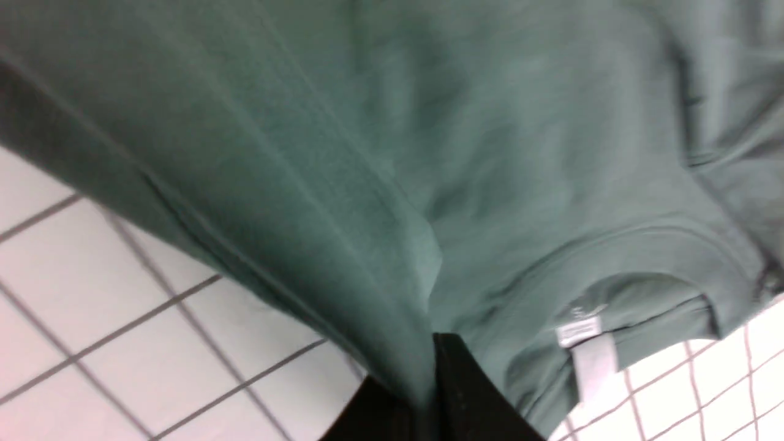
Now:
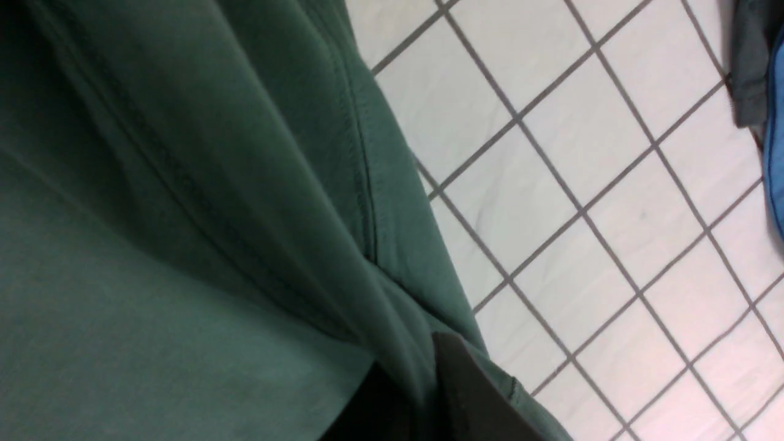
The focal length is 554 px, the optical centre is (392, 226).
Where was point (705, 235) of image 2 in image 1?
out of view
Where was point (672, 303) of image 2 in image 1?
out of view
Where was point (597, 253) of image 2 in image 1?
out of view
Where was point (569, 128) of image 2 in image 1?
out of view
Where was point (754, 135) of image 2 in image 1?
out of view
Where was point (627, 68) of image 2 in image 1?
out of view
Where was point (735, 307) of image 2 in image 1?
out of view
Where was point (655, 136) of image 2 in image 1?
out of view
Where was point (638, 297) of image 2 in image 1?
out of view
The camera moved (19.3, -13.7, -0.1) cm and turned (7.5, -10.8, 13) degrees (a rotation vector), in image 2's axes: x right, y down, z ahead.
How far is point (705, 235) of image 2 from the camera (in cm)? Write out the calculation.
Same point in image 1: out of view, so can't triangulate
Depth by eye ≈ 31.8 cm
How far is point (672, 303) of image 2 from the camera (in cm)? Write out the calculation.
Same point in image 1: out of view, so can't triangulate
Depth by eye ≈ 32.4 cm
